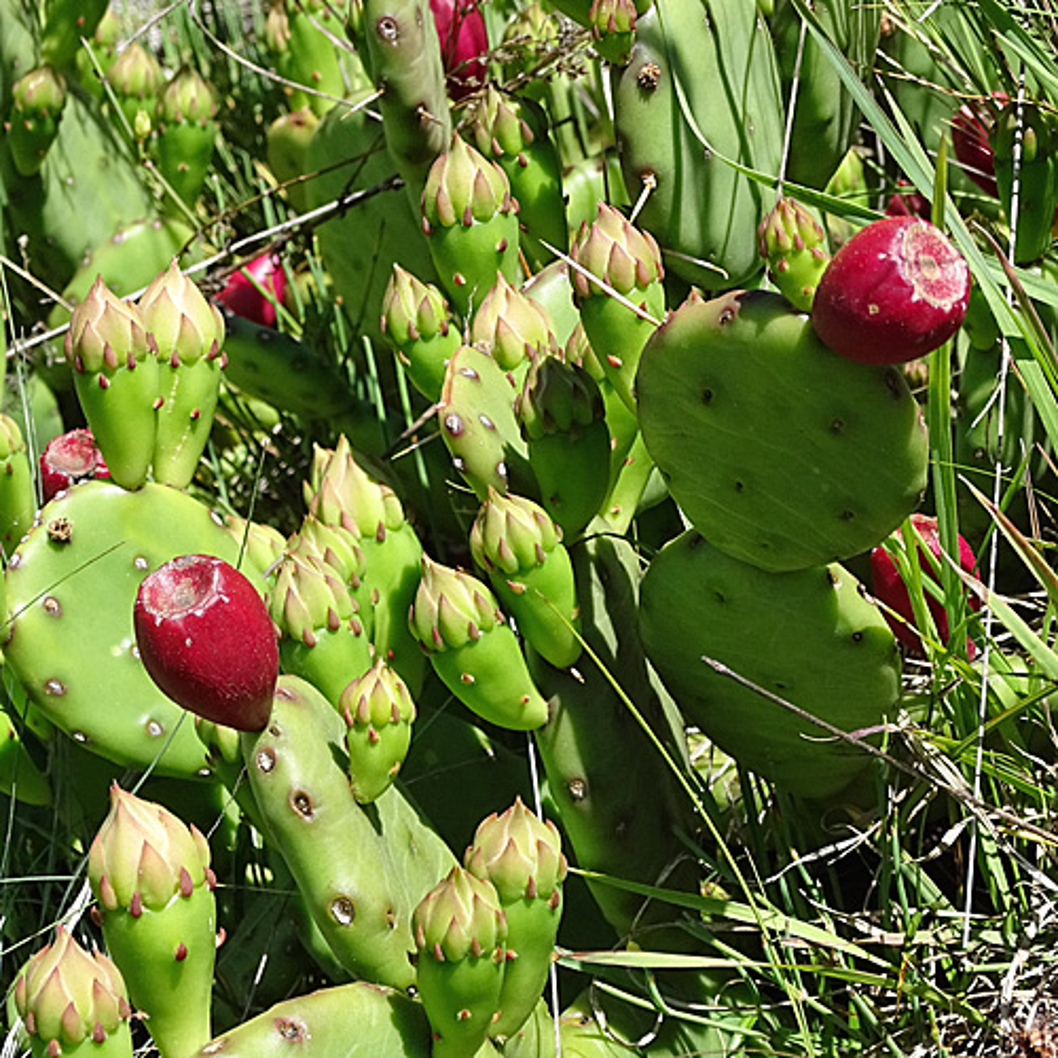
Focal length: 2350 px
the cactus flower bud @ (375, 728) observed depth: 0.525 metres
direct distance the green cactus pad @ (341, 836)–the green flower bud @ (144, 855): 0.054 metres
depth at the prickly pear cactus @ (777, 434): 0.521 metres
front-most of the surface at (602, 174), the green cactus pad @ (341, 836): the green cactus pad @ (341, 836)
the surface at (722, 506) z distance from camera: 0.542 metres
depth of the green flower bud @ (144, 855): 0.483 metres
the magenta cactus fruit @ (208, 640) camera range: 0.489 metres
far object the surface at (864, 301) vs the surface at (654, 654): the surface at (654, 654)
